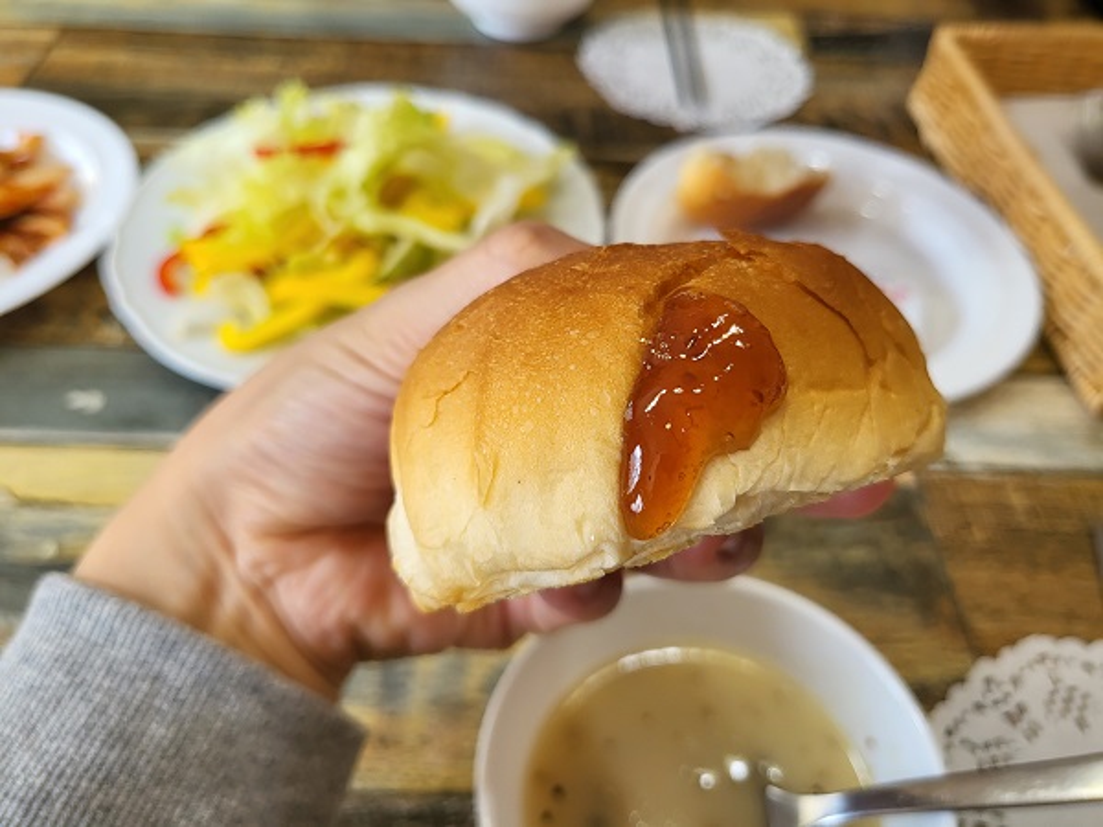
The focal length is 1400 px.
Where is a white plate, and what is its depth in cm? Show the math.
Pixel: (173, 217)
Edges: (107, 291), (559, 140)
Size in the image = sqrt((559 - 107)^2 + (291 - 140)^2) = 477 px
Physical size ≈ 21.5 cm
Distance from the camera = focal length * physical size / size in the image = 1400 * 21.5 / 477 = 63.1 cm
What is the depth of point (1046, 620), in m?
0.52
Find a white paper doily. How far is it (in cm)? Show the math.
Pixel: (727, 70)
Edges: (578, 61), (811, 83)
Size in the image = sqrt((811 - 578)^2 + (83 - 61)^2) = 234 px
Physical size ≈ 12.5 cm
Distance from the camera = focal length * physical size / size in the image = 1400 * 12.5 / 234 = 74.8 cm
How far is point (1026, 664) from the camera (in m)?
0.51
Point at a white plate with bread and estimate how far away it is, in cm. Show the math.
Pixel: (868, 230)
Edges: (655, 153), (1041, 311)
Size in the image = sqrt((1041 - 655)^2 + (311 - 153)^2) = 417 px
Physical size ≈ 19.4 cm
Distance from the camera = focal length * physical size / size in the image = 1400 * 19.4 / 417 = 65.1 cm
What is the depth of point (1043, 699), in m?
0.50
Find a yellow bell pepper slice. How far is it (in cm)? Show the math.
Pixel: (269, 328)
Edges: (221, 344), (324, 309)
Size in the image = sqrt((324 - 221)^2 + (344 - 309)^2) = 109 px
Physical size ≈ 4.6 cm
Distance from the camera = focal length * physical size / size in the image = 1400 * 4.6 / 109 = 59.1 cm
